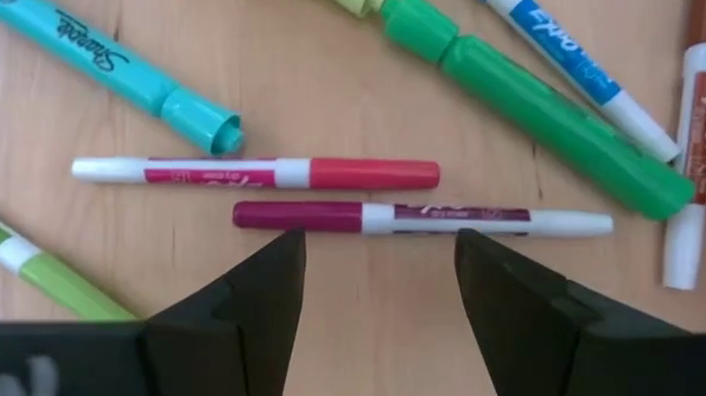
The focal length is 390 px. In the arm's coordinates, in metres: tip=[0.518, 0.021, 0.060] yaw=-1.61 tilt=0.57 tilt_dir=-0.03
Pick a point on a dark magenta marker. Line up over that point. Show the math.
Dark magenta marker: pixel (420, 220)
Spot straight below the gripper: (369, 261)
Offset right in the picture ≈ 0.019 m
Offset up in the picture ≈ 0.016 m
Picture right, in the arm's axes = (cos(yaw), sin(yaw)) = (cos(-1.61), sin(-1.61)) = (-0.039, -0.999)
Picture up, in the arm's axes = (-sin(yaw), cos(yaw)) = (0.999, -0.039)
Move = offset right · picture right + offset up · picture up = 0.019 · (-0.039, -0.999) + 0.016 · (0.999, -0.039) = (0.015, -0.020) m
New position = tip + move = (0.518, 0.021) + (0.015, -0.020) = (0.533, 0.001) m
Distance to move = √(0.015² + (-0.020)²) = 0.025 m
Already lined up (within 0.02 m)? 0.025 ≥ 0.02, so no
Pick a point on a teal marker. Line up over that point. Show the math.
Teal marker: pixel (118, 63)
Spot straight below the gripper: (369, 261)
Offset right in the picture ≈ -0.091 m
Offset up in the picture ≈ 0.069 m
Picture right, in the arm's axes = (cos(yaw), sin(yaw)) = (cos(-1.61), sin(-1.61)) = (-0.039, -0.999)
Picture up, in the arm's axes = (-sin(yaw), cos(yaw)) = (0.999, -0.039)
Move = offset right · picture right + offset up · picture up = -0.091 · (-0.039, -0.999) + 0.069 · (0.999, -0.039) = (0.072, 0.088) m
New position = tip + move = (0.518, 0.021) + (0.072, 0.088) = (0.590, 0.109) m
Distance to move = √(0.072² + 0.088²) = 0.114 m
Already lined up (within 0.02 m)? 0.114 ≥ 0.02, so no
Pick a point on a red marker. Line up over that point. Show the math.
Red marker: pixel (254, 171)
Spot straight below the gripper: (369, 261)
Offset right in the picture ≈ -0.043 m
Offset up in the picture ≈ 0.033 m
Picture right, in the arm's axes = (cos(yaw), sin(yaw)) = (cos(-1.61), sin(-1.61)) = (-0.039, -0.999)
Picture up, in the arm's axes = (-sin(yaw), cos(yaw)) = (0.999, -0.039)
Move = offset right · picture right + offset up · picture up = -0.043 · (-0.039, -0.999) + 0.033 · (0.999, -0.039) = (0.035, 0.042) m
New position = tip + move = (0.518, 0.021) + (0.035, 0.042) = (0.553, 0.063) m
Distance to move = √(0.035² + 0.042²) = 0.055 m
Already lined up (within 0.02 m)? 0.055 ≥ 0.02, so no
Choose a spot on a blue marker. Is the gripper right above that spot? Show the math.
Blue marker: pixel (568, 60)
Spot straight below the gripper: (369, 261)
Offset right in the picture ≈ 0.076 m
Offset up in the picture ≈ 0.075 m
Picture right, in the arm's axes = (cos(yaw), sin(yaw)) = (cos(-1.61), sin(-1.61)) = (-0.039, -0.999)
Picture up, in the arm's axes = (-sin(yaw), cos(yaw)) = (0.999, -0.039)
Move = offset right · picture right + offset up · picture up = 0.076 · (-0.039, -0.999) + 0.075 · (0.999, -0.039) = (0.072, -0.079) m
New position = tip + move = (0.518, 0.021) + (0.072, -0.079) = (0.590, -0.058) m
Distance to move = √(0.072² + (-0.079)²) = 0.107 m
Lined up (within 0.02 m)? 0.107 ≥ 0.02, so no
